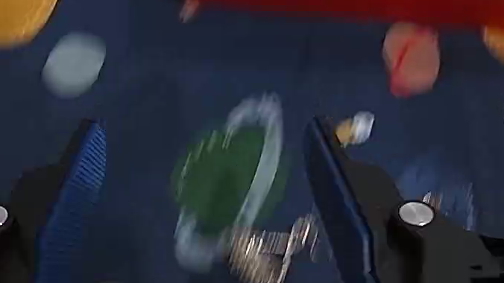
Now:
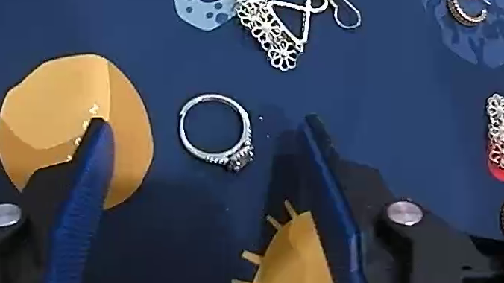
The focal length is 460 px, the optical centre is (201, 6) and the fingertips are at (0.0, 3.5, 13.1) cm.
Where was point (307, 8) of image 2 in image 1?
[290, 241]
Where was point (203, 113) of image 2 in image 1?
out of view
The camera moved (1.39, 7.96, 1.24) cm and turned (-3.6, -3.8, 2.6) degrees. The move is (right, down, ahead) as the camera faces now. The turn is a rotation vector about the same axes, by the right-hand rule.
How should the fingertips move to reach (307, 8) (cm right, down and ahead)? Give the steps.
Same point in image 1: (290, 241)
Lens distortion: too large to triangulate
Estimated depth ≈ 15.2 cm
Right of the camera = (x - centre x) × depth / focal length = (307 - 201) × 15.2 / 460 = 3.5 cm
Down from the camera = (y - centre y) × depth / focal length = (8 - 6) × 15.2 / 460 = 0.1 cm
Offset = (right, down, depth) - fingertips = (3.5, 0.1, 15.2) - (0.0, 3.5, 13.1) = (3.5, -3.4, 2.1) cm
Is that point where the fingertips would close? no
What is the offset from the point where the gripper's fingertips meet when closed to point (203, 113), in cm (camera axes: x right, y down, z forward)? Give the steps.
Same point in image 1: out of view, so can't triangulate
Estimated depth ≈ 13.1 cm
Right of the camera = (x - centre x) × depth / focal length = (203 - 201) × 13.1 / 460 = 0.1 cm
Down from the camera = (y - centre y) × depth / focal length = (113 - 6) × 13.1 / 460 = 3.0 cm
Offset = (right, down, depth) - fingertips = (0.1, 3.0, 13.1) - (0.0, 3.5, 13.1) = (0.1, -0.5, 0.0) cm
Is that point where the fingertips would close? yes
